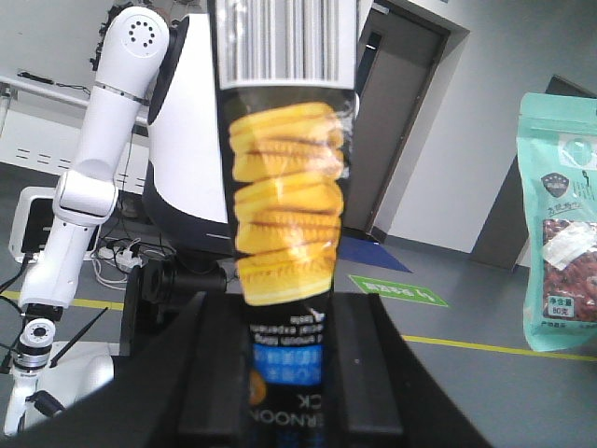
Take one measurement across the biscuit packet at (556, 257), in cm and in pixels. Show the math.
Actual size ≈ 17.9 cm
Opposite edges: (556, 96), (556, 349)
Size in pixels = 349 − 96 = 253 px
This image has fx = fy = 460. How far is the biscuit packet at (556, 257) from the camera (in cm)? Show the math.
Distance from the camera = focal length × actual size ÷ size in pixels = 460 × 17.9 ÷ 253 = 32.5 cm
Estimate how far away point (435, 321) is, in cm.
301.9
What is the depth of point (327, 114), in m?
0.085
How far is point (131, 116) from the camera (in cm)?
80.2
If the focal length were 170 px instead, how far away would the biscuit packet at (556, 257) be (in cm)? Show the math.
Distance from the camera = focal length × actual size ÷ size in pixels = 170 × 17.9 ÷ 253 = 12.0 cm
